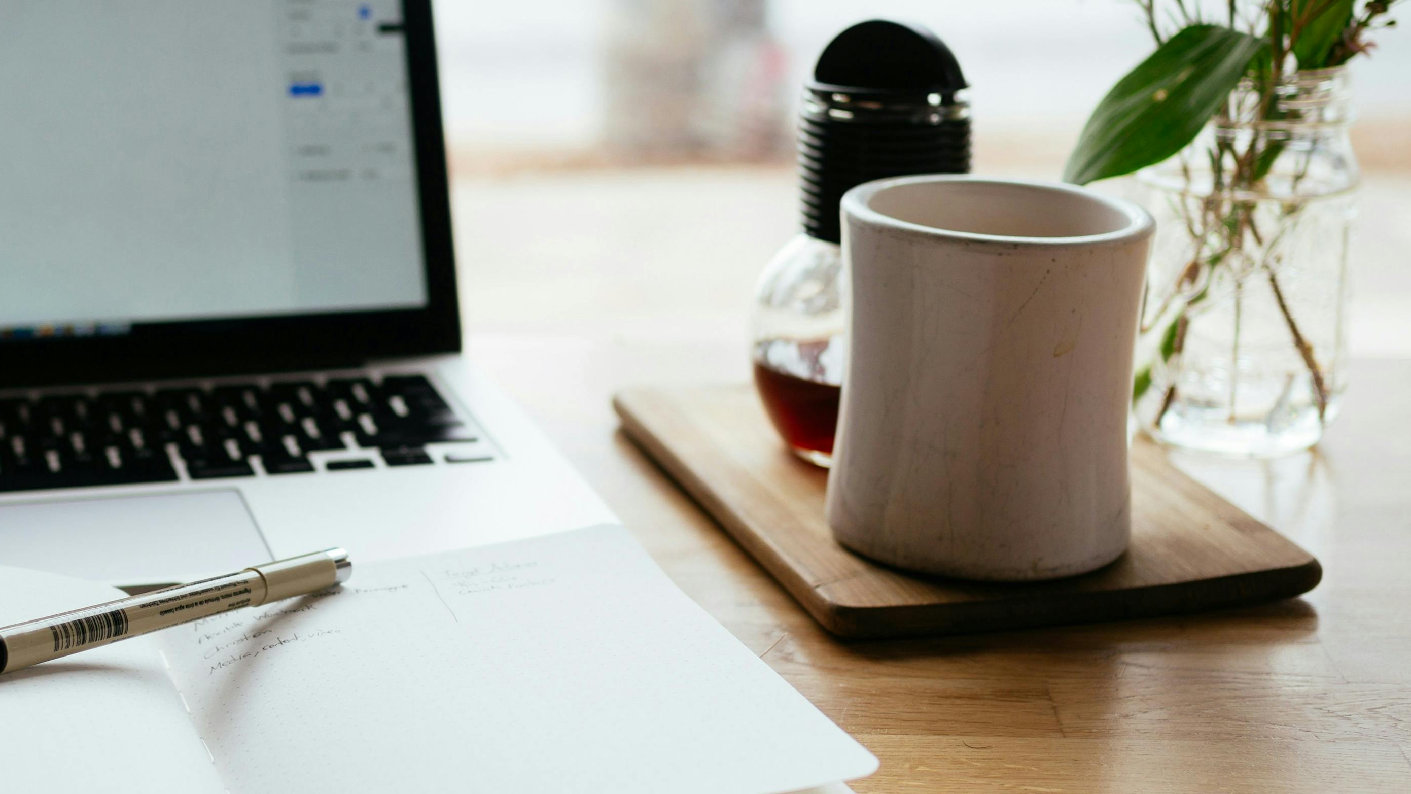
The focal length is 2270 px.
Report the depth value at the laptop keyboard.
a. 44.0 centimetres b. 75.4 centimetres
b
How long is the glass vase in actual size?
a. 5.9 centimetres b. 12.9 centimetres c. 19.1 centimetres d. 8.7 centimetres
b
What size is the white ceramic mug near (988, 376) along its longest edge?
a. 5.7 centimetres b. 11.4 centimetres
b
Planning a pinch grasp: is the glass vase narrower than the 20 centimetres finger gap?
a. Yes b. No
a
